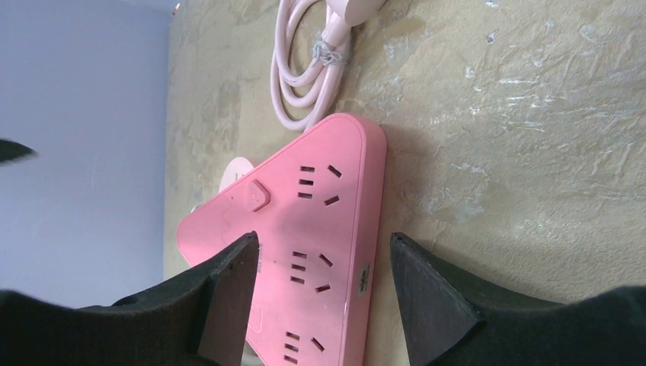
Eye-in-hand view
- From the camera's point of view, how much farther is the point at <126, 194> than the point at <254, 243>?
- 0.483 m
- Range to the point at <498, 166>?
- 0.123 m
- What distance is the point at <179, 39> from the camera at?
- 0.589 m
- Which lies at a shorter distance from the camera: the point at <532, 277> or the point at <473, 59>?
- the point at <532, 277>
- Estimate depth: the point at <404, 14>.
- 0.163 m
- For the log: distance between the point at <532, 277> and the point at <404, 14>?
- 0.132 m
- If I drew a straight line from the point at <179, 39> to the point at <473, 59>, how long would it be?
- 0.601 m
